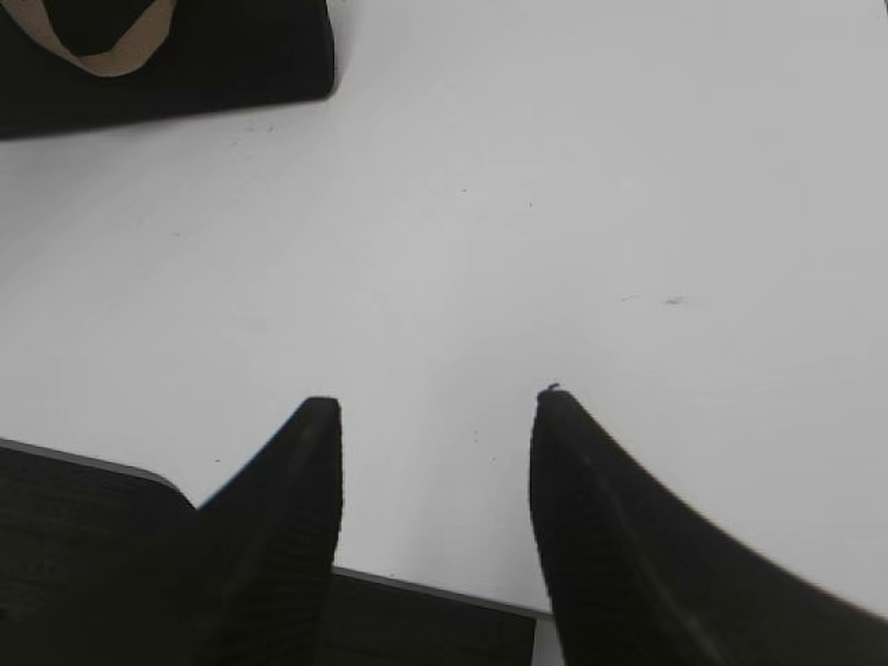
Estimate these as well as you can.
The bag at x=182, y=63 is located 398 millimeters from the end effector's fingertips.
